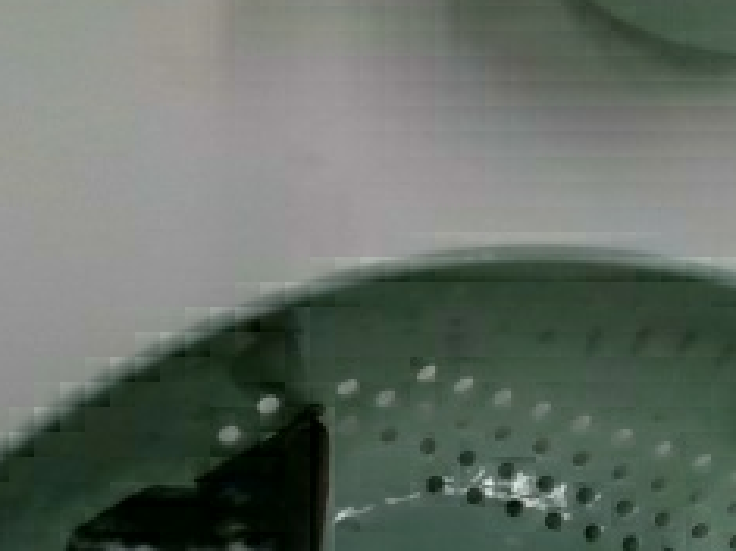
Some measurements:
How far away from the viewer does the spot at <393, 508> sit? 18.6 centimetres
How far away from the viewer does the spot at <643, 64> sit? 20.6 centimetres
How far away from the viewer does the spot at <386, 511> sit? 18.6 centimetres
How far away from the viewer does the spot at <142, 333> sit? 18.9 centimetres
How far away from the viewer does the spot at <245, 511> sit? 11.8 centimetres
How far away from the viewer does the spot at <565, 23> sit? 20.4 centimetres
